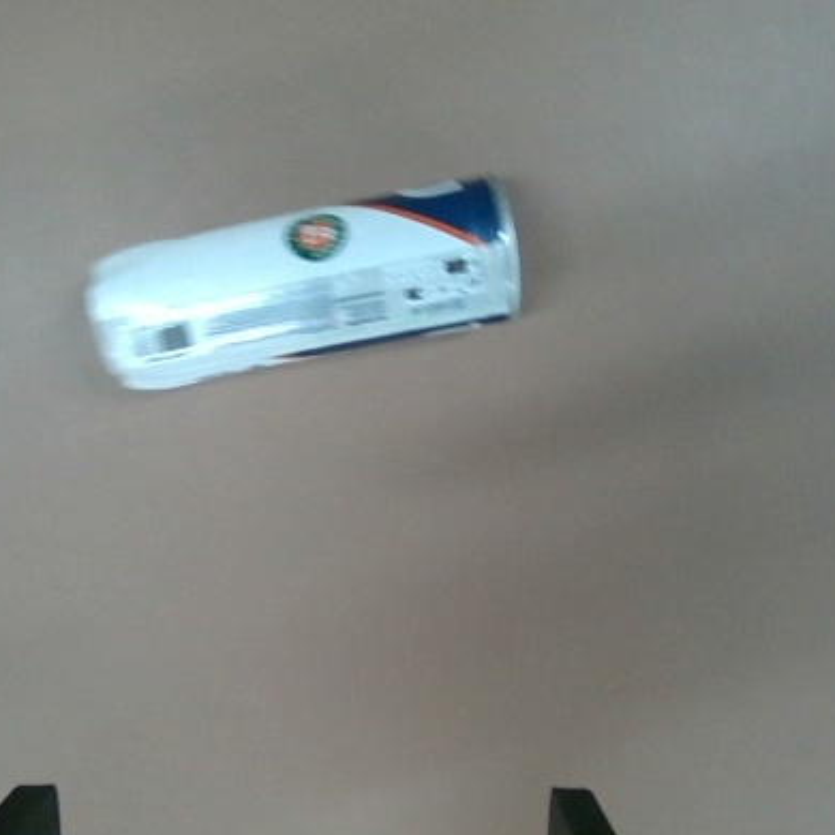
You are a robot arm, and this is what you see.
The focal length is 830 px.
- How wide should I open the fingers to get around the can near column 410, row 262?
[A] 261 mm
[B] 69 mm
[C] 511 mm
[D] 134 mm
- B
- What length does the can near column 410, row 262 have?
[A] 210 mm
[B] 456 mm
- A
